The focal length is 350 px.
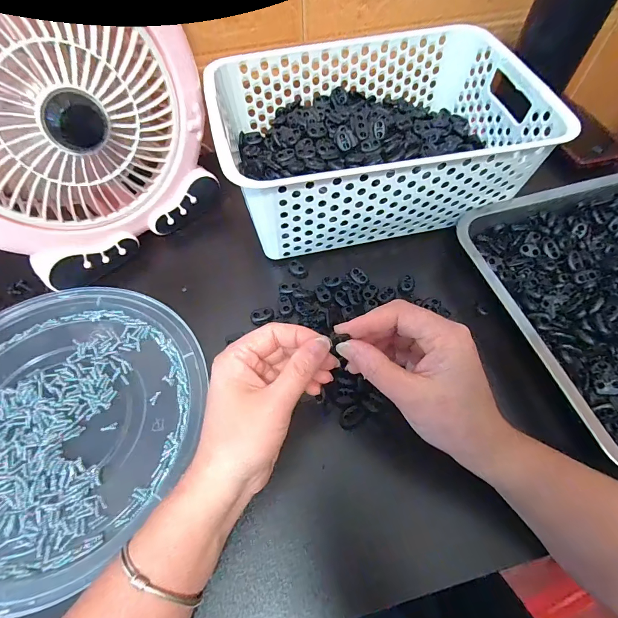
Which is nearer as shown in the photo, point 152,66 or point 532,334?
point 532,334

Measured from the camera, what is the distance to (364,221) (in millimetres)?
341

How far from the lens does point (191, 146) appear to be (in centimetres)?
37.5

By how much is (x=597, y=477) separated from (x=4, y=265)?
53.5 cm

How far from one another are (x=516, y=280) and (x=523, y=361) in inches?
3.39

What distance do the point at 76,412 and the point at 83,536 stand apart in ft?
0.30

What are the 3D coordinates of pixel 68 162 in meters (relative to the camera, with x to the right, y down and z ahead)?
(-0.205, -0.125, 0.301)

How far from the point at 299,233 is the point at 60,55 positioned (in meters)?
0.23

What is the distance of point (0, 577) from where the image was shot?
0.771 feet

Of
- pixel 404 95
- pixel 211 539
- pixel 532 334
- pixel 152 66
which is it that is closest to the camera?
pixel 211 539

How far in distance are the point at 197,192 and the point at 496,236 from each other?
0.33 meters

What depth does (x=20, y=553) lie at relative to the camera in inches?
9.49

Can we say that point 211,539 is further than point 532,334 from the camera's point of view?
No

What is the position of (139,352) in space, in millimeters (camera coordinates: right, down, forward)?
(-154, 39, 320)

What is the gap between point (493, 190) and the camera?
352mm

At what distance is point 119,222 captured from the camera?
358mm

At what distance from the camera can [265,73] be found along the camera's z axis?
0.41m

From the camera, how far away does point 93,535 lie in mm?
248

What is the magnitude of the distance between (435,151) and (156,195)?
310mm

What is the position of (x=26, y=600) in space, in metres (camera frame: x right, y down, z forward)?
(-0.181, 0.187, 0.227)

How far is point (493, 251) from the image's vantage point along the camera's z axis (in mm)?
370

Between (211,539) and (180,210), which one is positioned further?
(180,210)

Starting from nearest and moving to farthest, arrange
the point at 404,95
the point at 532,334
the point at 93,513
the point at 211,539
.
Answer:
the point at 211,539, the point at 93,513, the point at 532,334, the point at 404,95
